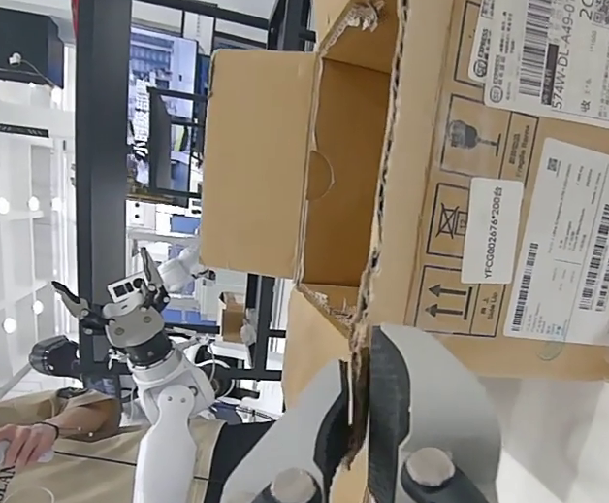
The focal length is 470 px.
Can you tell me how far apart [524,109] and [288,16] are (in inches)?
31.14

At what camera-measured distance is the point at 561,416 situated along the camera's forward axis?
0.31 meters

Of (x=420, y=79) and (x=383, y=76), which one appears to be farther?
(x=383, y=76)

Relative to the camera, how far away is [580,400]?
0.29m

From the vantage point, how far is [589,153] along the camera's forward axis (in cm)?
23.0

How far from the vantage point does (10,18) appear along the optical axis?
3.47m

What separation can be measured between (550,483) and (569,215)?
0.21 metres

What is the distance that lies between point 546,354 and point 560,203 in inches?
3.26

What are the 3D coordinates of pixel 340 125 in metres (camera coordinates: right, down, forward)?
(0.037, -0.125, 0.519)

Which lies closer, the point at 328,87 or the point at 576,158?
the point at 576,158

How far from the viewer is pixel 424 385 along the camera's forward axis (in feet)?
0.31

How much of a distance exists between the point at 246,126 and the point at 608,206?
0.40 metres

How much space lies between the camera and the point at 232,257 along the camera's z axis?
547mm

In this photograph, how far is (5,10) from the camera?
135.83 inches

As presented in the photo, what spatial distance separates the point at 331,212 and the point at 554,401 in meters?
0.30

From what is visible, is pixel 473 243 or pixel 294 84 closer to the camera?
pixel 473 243

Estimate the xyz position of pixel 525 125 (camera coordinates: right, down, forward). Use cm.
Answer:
(10.4, -5.9, 22.3)

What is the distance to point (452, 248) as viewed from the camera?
22.3cm

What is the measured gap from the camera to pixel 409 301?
0.726ft

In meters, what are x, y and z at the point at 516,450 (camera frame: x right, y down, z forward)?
(0.173, 0.167, 0.352)

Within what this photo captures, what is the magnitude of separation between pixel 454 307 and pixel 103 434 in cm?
89.0
